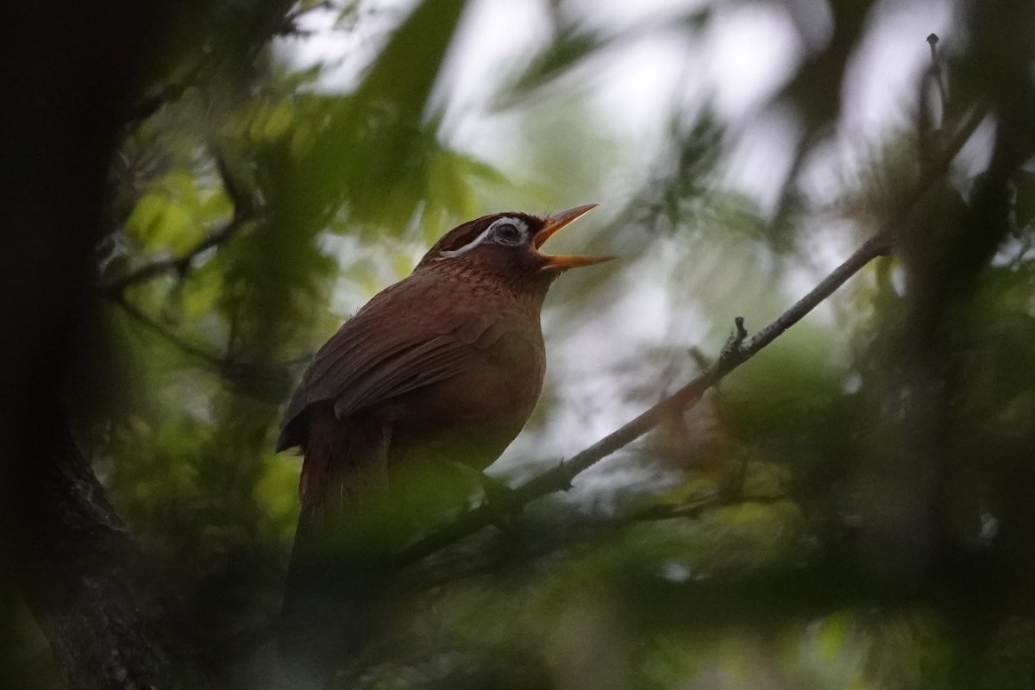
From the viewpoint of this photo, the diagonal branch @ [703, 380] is 595 millimeters away.
